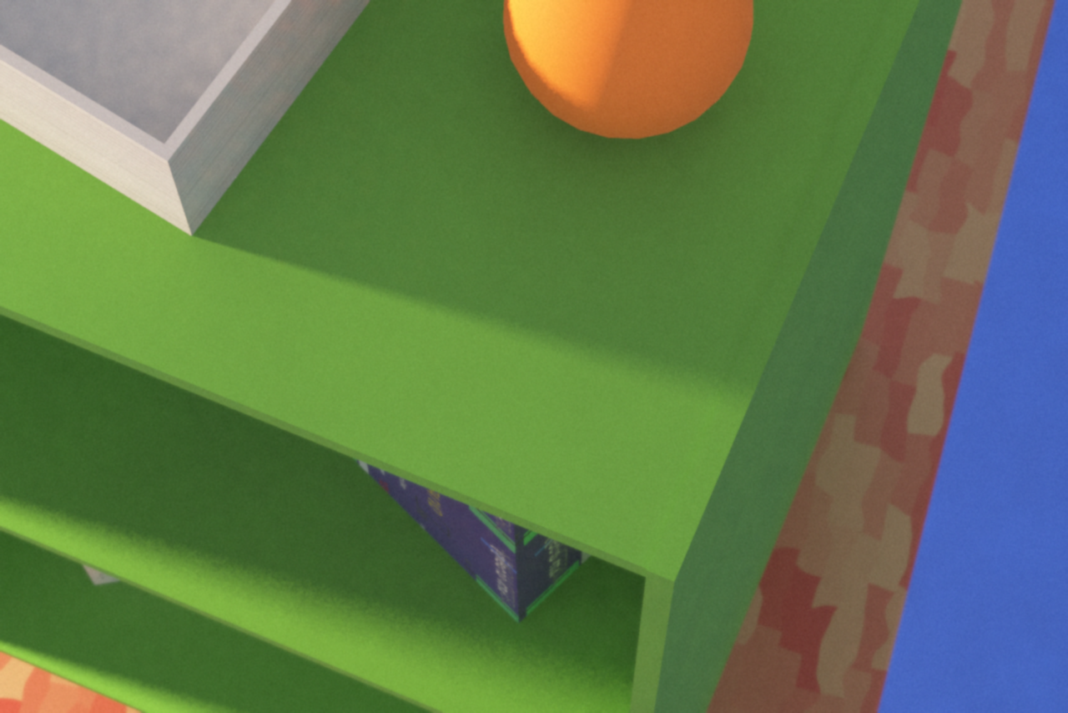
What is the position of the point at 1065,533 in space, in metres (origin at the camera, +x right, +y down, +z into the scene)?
(0.398, 0.132, 1.938)

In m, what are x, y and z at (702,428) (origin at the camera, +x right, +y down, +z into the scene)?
(0.041, 0.018, 0.636)

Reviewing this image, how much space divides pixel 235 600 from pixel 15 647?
295 millimetres

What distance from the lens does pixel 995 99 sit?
4.111 ft

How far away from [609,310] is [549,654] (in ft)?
0.857

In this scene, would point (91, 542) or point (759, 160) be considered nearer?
point (759, 160)

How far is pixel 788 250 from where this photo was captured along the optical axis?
2.141ft

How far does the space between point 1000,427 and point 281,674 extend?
0.949 meters

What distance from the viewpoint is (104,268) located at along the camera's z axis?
0.653 meters

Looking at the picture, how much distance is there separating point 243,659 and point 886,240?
33.9 cm

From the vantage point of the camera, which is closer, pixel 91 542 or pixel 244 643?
pixel 91 542

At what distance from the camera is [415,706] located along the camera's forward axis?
114.1cm

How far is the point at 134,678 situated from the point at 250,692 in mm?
52

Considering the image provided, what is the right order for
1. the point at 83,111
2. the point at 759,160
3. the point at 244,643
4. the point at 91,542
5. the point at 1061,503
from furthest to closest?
1. the point at 1061,503
2. the point at 244,643
3. the point at 91,542
4. the point at 759,160
5. the point at 83,111

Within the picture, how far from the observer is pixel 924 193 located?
4.054 feet

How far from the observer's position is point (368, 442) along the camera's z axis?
63.6cm

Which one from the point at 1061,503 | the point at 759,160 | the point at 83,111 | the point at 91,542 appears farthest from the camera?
the point at 1061,503

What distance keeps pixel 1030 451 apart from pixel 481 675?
1151 mm

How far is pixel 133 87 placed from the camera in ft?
2.189

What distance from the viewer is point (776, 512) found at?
105.1 cm

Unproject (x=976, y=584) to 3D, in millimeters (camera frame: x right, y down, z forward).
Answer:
(329, 169, 1925)

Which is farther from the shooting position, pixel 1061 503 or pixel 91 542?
pixel 1061 503

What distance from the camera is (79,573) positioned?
3.819 feet
